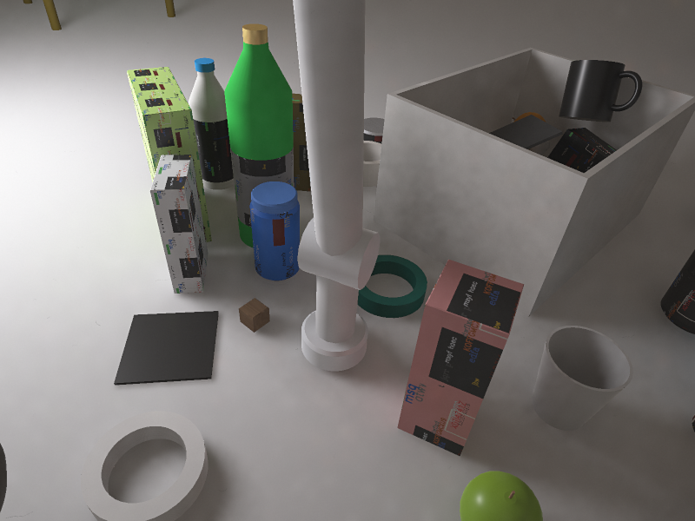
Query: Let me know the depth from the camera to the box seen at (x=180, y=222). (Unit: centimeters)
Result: 59.4
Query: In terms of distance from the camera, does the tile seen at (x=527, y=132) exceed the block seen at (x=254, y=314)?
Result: yes
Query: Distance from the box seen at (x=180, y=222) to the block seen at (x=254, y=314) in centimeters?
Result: 14.5
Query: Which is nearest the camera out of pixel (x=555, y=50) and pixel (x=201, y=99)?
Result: pixel (x=201, y=99)
